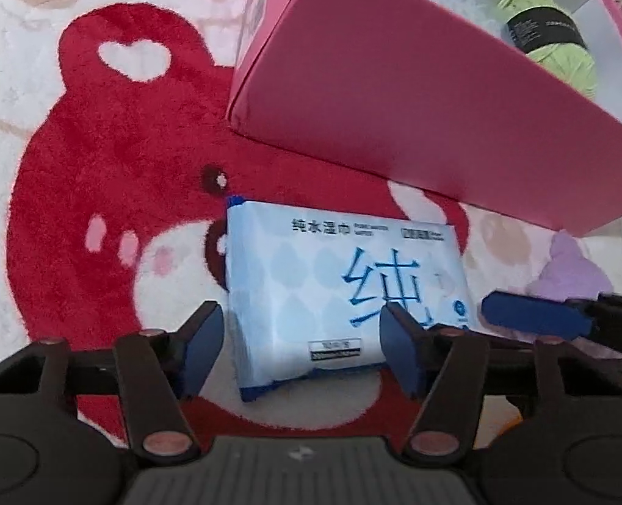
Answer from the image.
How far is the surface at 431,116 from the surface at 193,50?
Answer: 5.0 inches
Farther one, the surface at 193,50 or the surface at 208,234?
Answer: the surface at 193,50
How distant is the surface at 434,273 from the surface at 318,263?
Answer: 2.3 inches
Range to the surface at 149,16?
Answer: 8.2 inches
